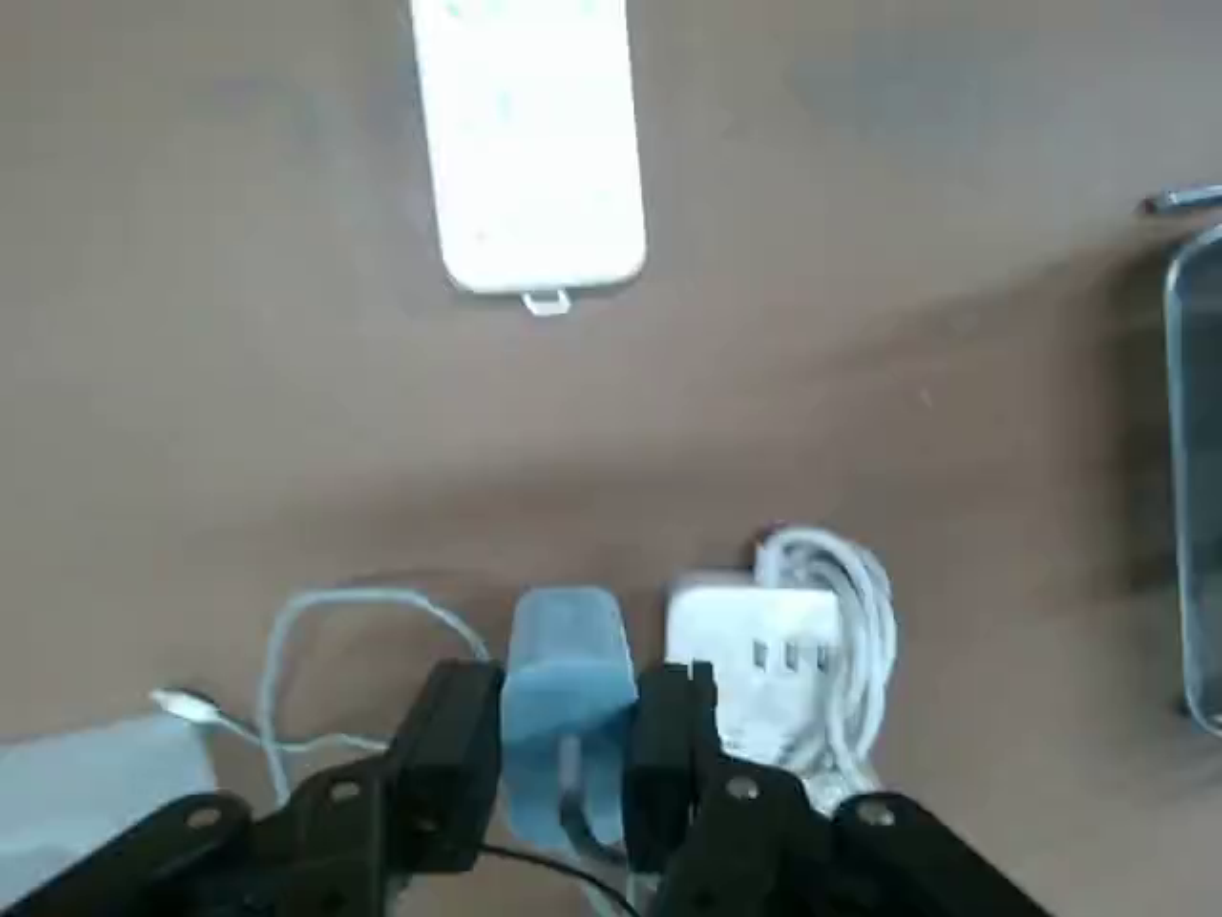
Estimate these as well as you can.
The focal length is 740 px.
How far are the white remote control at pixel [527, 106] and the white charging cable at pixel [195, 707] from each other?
Around 0.282 m.
